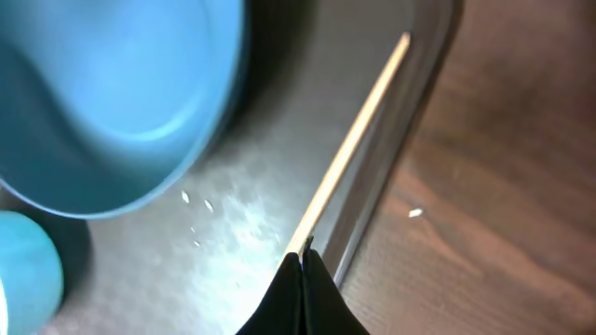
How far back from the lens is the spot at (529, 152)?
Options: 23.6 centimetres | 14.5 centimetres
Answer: 14.5 centimetres
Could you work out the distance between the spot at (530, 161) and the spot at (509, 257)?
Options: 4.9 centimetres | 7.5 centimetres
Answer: 4.9 centimetres
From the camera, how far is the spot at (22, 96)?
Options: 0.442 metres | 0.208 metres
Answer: 0.208 metres
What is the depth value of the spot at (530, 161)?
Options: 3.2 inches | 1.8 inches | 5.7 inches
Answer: 5.7 inches
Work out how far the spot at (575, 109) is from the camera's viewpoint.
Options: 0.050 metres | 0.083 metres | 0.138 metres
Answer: 0.138 metres
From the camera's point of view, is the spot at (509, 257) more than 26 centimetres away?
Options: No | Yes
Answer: No
